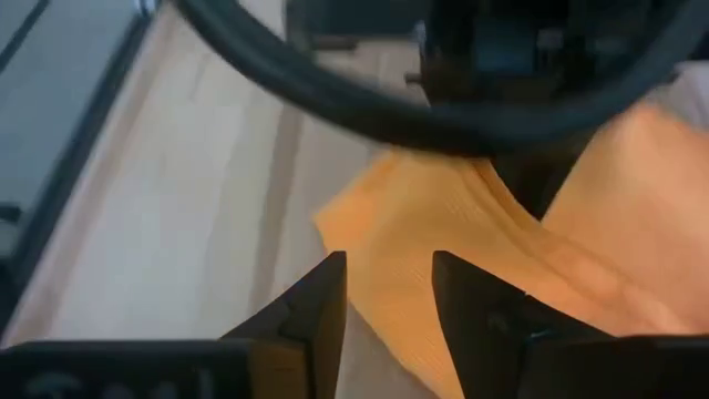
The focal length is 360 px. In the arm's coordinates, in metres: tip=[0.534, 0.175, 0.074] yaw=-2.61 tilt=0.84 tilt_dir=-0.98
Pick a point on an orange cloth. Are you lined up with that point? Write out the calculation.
Orange cloth: at (429, 203)
Spot straight below the gripper: (386, 307)
Offset right in the image ≈ 0.023 m
Offset up in the image ≈ 0.049 m
Image right, in the arm's axes = (cos(yaw), sin(yaw)) = (cos(-2.61), sin(-2.61)) = (-0.862, -0.507)
Image up, in the arm's axes = (-sin(yaw), cos(yaw)) = (0.507, -0.862)
Move = offset right · image right + offset up · image up = 0.023 · (-0.862, -0.507) + 0.049 · (0.507, -0.862) = (0.005, -0.054) m
Goal = tip + move = (0.534, 0.175) + (0.005, -0.054) = (0.539, 0.121) m
Length of the move = √(0.005² + (-0.054)²) = 0.054 m
Lined up (within 0.02 m)? 0.054 ≥ 0.02, so no
